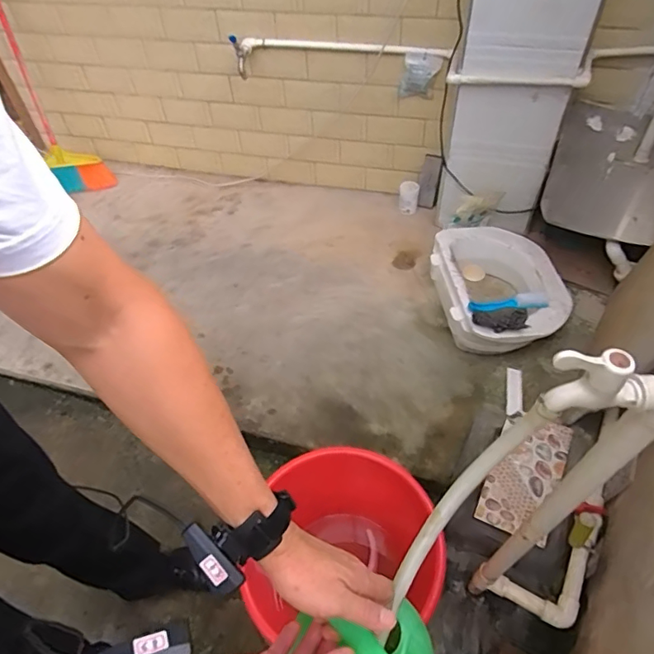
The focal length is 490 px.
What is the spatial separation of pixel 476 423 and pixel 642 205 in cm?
85.0

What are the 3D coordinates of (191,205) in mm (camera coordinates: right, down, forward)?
(-564, -506, 2025)

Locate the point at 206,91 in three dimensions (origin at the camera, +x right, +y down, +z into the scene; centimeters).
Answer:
(-45.9, -89.5, 185.1)

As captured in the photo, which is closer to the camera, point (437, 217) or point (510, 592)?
point (510, 592)

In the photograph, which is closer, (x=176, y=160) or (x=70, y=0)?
(x=70, y=0)

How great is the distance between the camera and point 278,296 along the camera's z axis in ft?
5.407

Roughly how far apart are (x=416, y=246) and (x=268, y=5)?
90.0cm

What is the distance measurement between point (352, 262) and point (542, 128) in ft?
2.346

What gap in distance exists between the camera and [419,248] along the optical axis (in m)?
1.724

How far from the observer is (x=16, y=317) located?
336 millimetres

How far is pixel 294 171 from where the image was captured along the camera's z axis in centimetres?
198.6

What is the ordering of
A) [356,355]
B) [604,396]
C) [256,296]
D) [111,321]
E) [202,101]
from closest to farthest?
[111,321] → [604,396] → [356,355] → [256,296] → [202,101]

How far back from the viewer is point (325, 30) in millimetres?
1548

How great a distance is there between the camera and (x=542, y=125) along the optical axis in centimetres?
145.0

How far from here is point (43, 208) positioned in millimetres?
289

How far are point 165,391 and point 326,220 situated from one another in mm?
1557

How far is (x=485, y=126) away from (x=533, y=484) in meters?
1.074

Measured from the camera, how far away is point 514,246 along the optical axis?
5.171ft

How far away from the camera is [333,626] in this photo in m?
0.467

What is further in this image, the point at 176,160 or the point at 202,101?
the point at 176,160

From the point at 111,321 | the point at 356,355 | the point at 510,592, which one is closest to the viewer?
the point at 111,321

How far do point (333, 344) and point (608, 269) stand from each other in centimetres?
94.9

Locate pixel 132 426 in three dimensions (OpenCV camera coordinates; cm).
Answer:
(-15.6, 8.0, 39.2)
